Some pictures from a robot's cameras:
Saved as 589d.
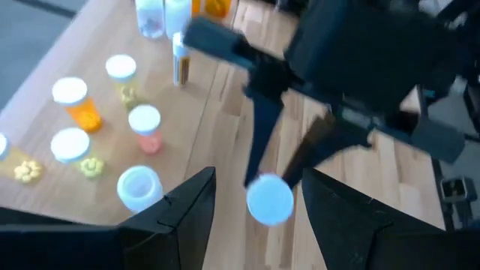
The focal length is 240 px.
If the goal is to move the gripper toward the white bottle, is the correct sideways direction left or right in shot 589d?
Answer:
Left.
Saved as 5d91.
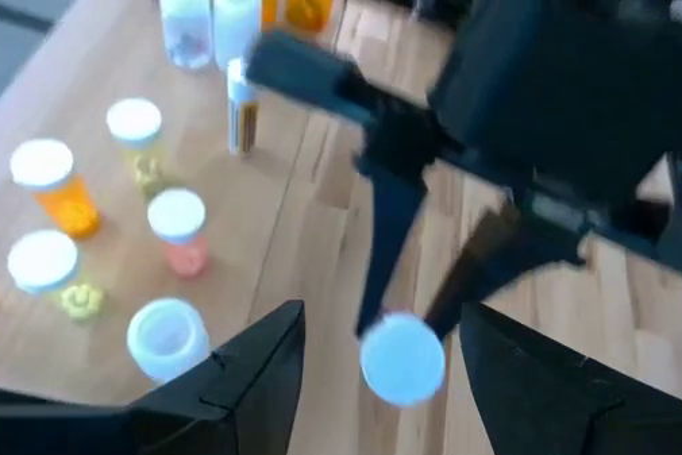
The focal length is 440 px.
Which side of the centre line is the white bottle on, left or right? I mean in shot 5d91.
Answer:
Left.
